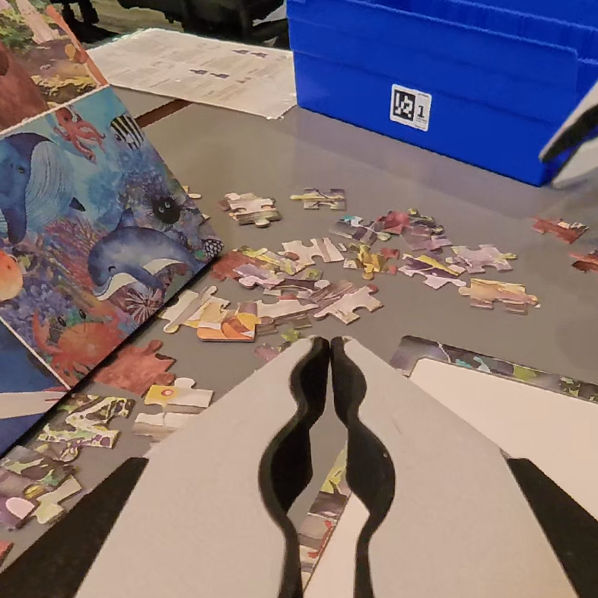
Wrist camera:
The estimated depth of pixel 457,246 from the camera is 42.8 cm.
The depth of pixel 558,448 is 27.1 cm.
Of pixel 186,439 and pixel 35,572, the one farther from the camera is pixel 186,439.
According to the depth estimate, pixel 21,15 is 35.9 cm from the camera.
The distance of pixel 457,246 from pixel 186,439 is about 35.8 cm.
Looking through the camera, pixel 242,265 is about 40.1 cm away.
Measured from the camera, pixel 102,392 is 30.4 cm away.
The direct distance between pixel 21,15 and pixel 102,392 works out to 20.2 cm.
